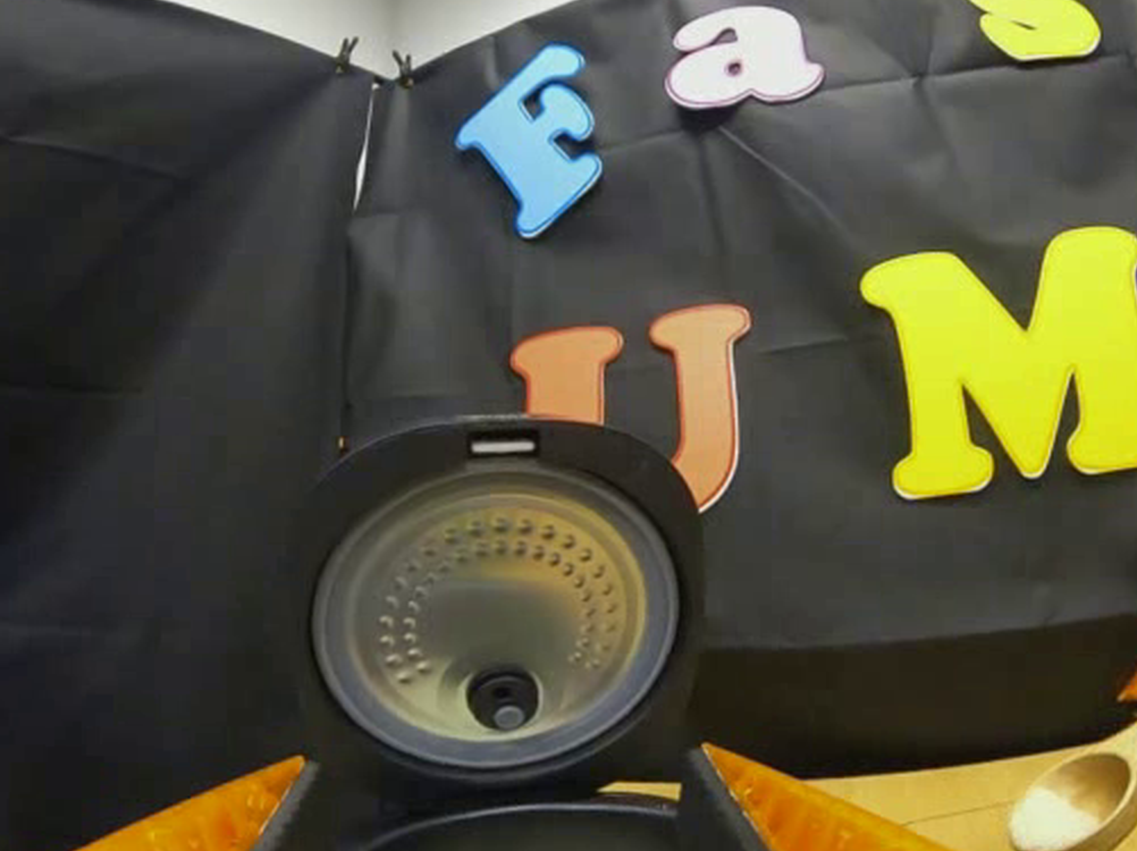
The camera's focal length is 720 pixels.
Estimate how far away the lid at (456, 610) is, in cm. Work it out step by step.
Physical span ≈ 20.9 cm
Edges: (292, 624), (699, 590)
Span in pixels = √((699 − 292)² + (624 − 590)²) = 408 px
Depth = focal length × physical span / span in pixels = 720 × 20.9 / 408 = 36.9 cm
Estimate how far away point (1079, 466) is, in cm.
55.0
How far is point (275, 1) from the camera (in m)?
1.42
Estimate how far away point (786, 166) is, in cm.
76.5
